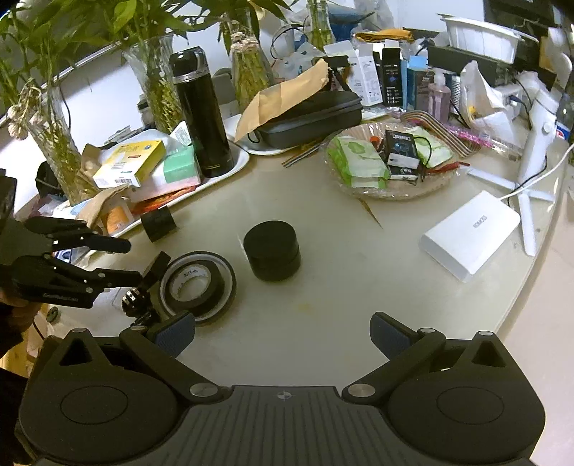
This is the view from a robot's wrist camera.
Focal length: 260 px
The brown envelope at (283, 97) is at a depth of 421 mm.
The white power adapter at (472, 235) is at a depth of 261 mm.
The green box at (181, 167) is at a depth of 417 mm.
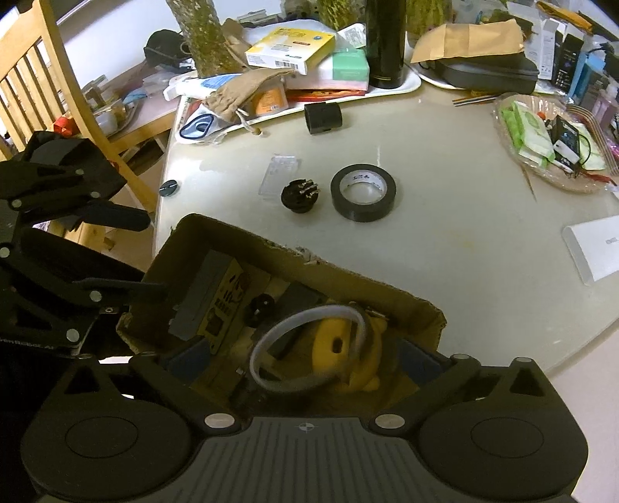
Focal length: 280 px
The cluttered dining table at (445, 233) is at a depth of 290 mm.
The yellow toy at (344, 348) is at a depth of 212 mm.
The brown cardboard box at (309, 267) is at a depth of 228 mm.
